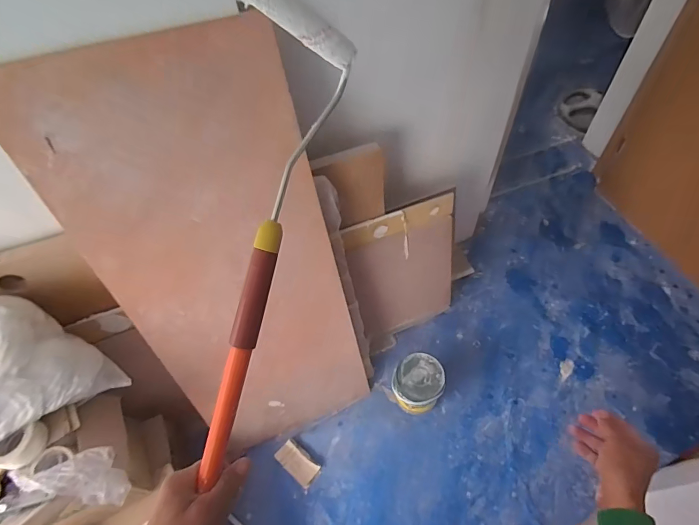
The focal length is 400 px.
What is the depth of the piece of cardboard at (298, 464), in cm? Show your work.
Edges: (280, 446), (313, 481)
Physical span ≈ 16.3 cm
Span in the image = √((313 − 280)² + (481 − 446)²) = 48 px
Depth = focal length × physical span / span in the image = 400 × 16.3 / 48 = 135.8 cm
